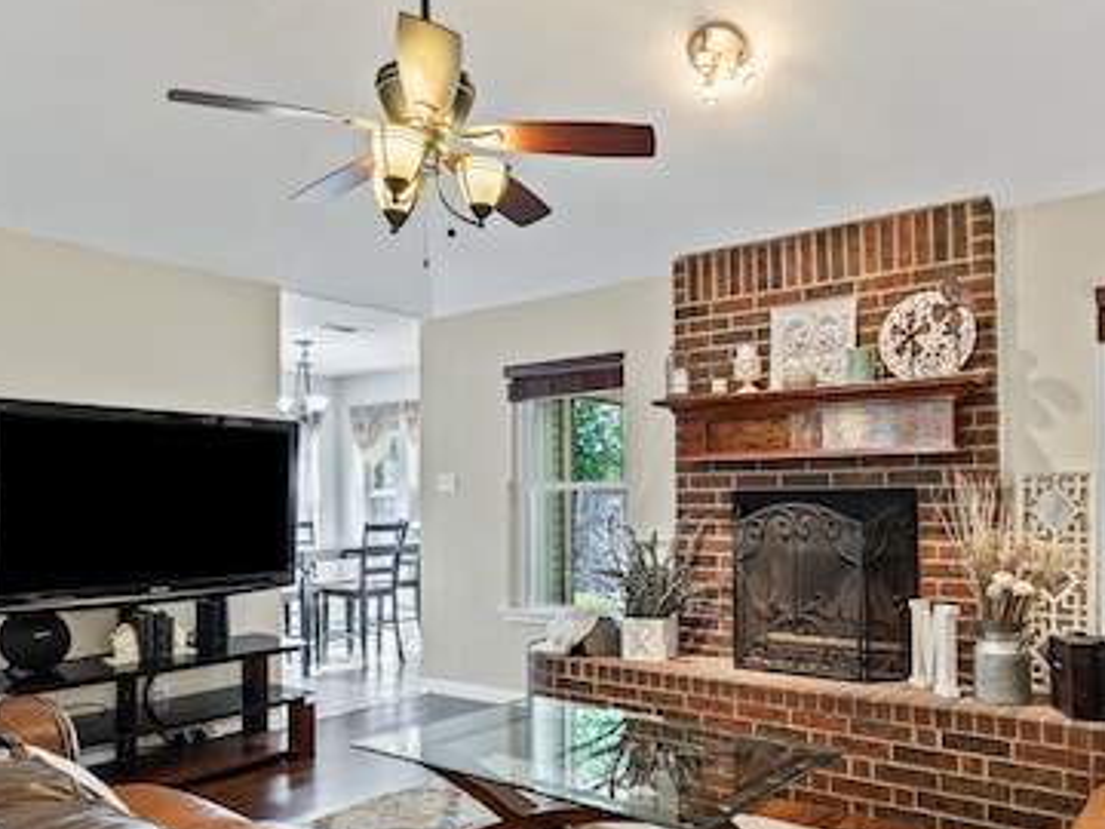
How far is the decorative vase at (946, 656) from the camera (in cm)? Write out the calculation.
Edge pixels: (946, 603), (946, 698)
Physical span ~ 38.0 cm
Span in pixels = 698 - 603 = 95 px
Focal length ~ 910 px
Distance from the camera = focal length * physical span / span in pixels = 910 * 38.0 / 95 = 364.0 cm
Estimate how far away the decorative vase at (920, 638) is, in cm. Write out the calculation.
Edge pixels: (920, 598), (921, 688)
Physical span ~ 37.4 cm
Span in pixels = sqrt((921 - 920)**2 + (688 - 598)**2) = 90 px
Distance from the camera = focal length * physical span / span in pixels = 910 * 37.4 / 90 = 378.2 cm
